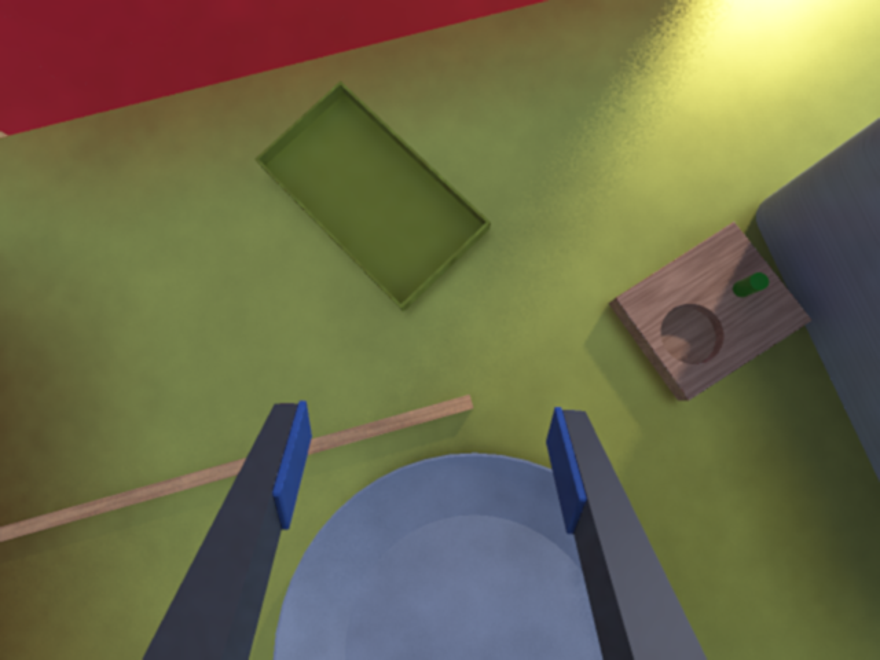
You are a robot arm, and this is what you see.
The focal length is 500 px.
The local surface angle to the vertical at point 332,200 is 90°.
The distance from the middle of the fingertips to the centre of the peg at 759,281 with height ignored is 179 millimetres.
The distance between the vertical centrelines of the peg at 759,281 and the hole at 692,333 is 39 millimetres.
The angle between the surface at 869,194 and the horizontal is 90°.
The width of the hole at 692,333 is 35 millimetres.
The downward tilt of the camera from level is 80°.
